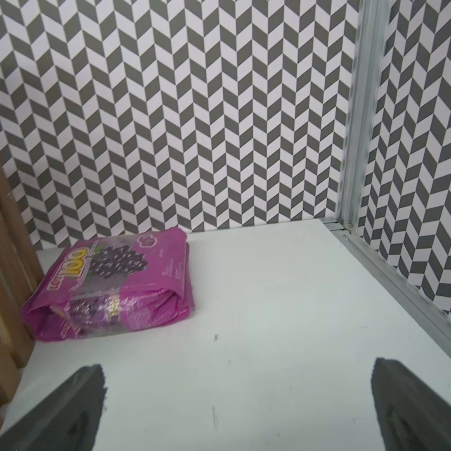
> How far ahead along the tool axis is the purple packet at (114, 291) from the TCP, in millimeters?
162 mm.
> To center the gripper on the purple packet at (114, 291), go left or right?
Left.
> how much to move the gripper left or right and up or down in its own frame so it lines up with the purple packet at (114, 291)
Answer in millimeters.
113 mm to the left, 108 mm down.
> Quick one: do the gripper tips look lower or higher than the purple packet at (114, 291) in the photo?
Lower.
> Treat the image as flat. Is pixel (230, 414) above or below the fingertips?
Below.
